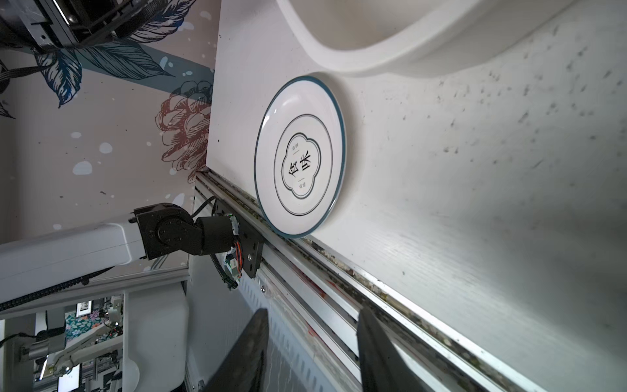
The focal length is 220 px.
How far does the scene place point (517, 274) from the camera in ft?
0.422

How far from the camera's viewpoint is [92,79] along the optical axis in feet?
1.543

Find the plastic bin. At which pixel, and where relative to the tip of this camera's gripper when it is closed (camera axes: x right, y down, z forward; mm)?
(390, 40), offset (34, -111, -2)

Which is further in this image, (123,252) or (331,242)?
(123,252)

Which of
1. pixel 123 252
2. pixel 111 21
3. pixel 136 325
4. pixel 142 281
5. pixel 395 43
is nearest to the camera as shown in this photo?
pixel 395 43

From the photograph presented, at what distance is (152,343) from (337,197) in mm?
679

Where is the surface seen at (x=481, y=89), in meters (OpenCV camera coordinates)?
(0.110, -0.062, 0.142)

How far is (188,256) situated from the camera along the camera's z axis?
26.88 inches

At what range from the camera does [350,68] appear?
11.0cm

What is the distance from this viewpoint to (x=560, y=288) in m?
0.116

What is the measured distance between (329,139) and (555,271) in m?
0.187

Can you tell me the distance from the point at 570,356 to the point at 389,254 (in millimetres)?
105

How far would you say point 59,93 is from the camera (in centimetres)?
44.8

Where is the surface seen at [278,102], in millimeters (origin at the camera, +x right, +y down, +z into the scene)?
(-46, -114, 297)

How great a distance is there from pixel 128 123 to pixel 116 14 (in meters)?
0.387

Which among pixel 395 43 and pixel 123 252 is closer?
pixel 395 43

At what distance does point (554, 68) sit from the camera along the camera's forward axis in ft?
0.389

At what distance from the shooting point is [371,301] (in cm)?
21.5
